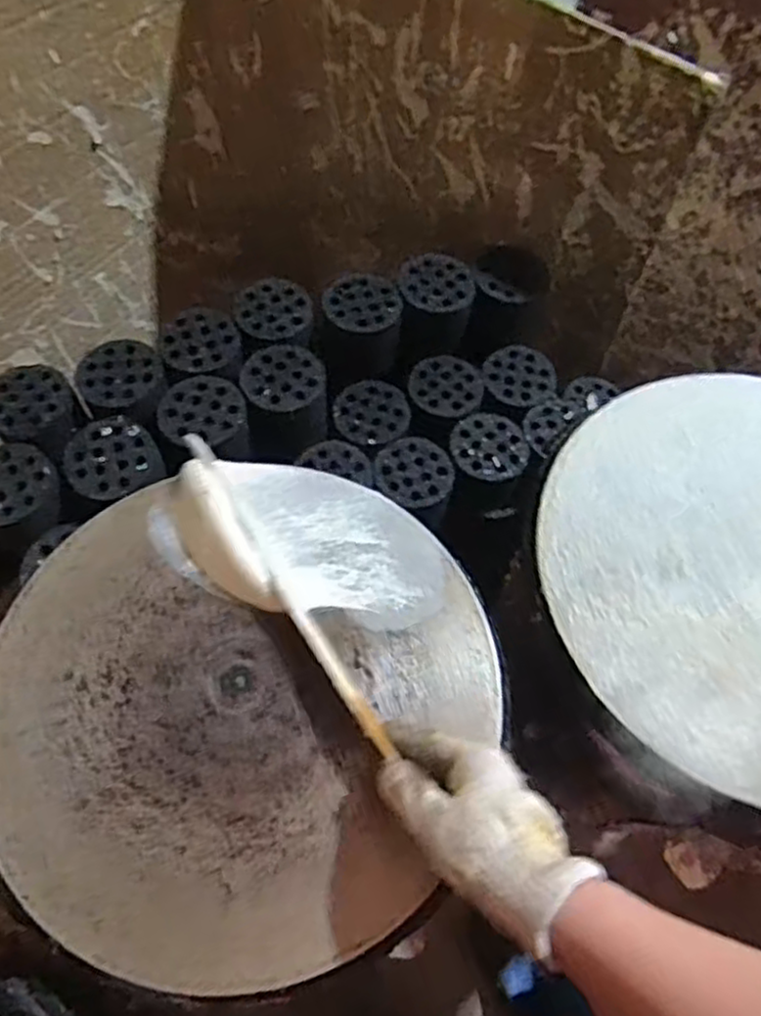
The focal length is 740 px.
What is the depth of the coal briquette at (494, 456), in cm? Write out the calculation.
Edges: (489, 412), (489, 512)
Actual size ~ 13.1 cm
Size in pixels = 512 - 412 = 100 px
Depth = focal length * actual size / size in pixels = 740 * 13.1 / 100 = 96.9 cm
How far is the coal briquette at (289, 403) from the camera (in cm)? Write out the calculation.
Edges: (283, 345), (283, 462)
Actual size ~ 14.4 cm
Size in pixels = 462 - 345 = 117 px
Depth = focal length * actual size / size in pixels = 740 * 14.4 / 117 = 91.1 cm
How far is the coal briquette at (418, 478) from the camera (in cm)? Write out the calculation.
Edges: (378, 452), (448, 503)
Actual size ~ 11.2 cm
Size in pixels = sqrt((448 - 378)**2 + (503 - 452)**2) = 87 px
Depth = focal length * actual size / size in pixels = 740 * 11.2 / 87 = 95.3 cm
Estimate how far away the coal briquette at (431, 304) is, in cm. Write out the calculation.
Edges: (436, 253), (436, 356)
Actual size ~ 13.5 cm
Size in pixels = 356 - 253 = 103 px
Depth = focal length * actual size / size in pixels = 740 * 13.5 / 103 = 97.0 cm
